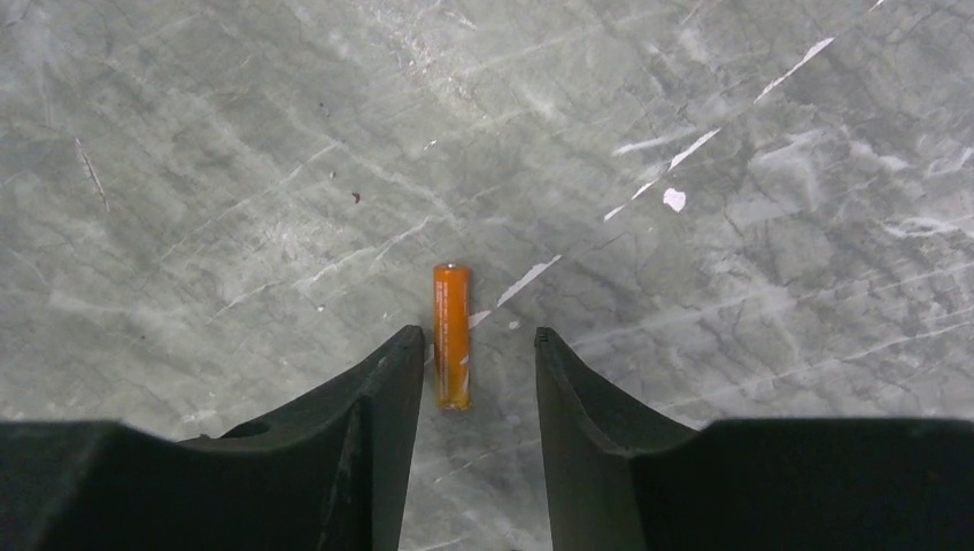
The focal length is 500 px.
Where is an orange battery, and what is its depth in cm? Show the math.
Position in the image: (451, 274)
Edge pixels: (451, 263), (451, 409)
Apparent size = 409 - 263 = 146 px
Actual size ≈ 4.6 cm
Distance from the camera = focal length · actual size / apparent size = 500 · 4.6 / 146 = 15.8 cm
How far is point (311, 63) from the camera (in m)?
0.138
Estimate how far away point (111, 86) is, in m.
0.138
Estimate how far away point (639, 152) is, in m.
0.144
